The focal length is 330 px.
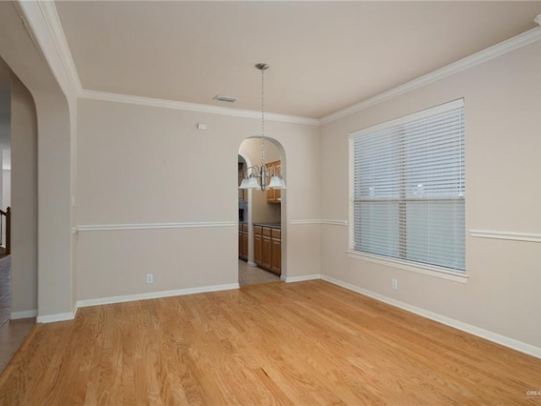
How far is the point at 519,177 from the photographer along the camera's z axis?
2.87 meters

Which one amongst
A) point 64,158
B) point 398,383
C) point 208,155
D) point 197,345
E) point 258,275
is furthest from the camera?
point 258,275

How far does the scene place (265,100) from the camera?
15.2 ft

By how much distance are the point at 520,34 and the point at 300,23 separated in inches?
76.5

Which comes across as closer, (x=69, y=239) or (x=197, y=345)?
(x=197, y=345)

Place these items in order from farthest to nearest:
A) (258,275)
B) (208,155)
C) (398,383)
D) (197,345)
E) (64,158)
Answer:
(258,275) → (208,155) → (64,158) → (197,345) → (398,383)

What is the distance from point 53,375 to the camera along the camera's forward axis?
2.55m

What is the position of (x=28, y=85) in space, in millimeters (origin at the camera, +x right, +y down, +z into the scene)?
(-2325, -1130, 3188)

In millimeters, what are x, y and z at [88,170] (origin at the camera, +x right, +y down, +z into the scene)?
(-2355, -425, 4278)

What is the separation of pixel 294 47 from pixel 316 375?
2820 millimetres

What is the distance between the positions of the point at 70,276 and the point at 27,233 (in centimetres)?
71

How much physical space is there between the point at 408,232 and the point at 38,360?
4.01m

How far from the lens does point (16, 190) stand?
149 inches

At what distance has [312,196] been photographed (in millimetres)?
5714

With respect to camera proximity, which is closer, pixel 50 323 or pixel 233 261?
pixel 50 323

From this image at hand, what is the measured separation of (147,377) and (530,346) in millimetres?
3187

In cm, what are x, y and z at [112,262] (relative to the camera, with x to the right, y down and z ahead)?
(-209, 79, 440)

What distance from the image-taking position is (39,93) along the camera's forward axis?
3.37 metres

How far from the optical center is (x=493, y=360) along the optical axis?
2.69 metres

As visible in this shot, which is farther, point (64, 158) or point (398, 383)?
point (64, 158)

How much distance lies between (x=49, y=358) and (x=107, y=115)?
2.95 meters

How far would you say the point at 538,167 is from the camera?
8.96ft

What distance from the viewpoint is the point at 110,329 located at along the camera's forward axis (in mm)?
3459
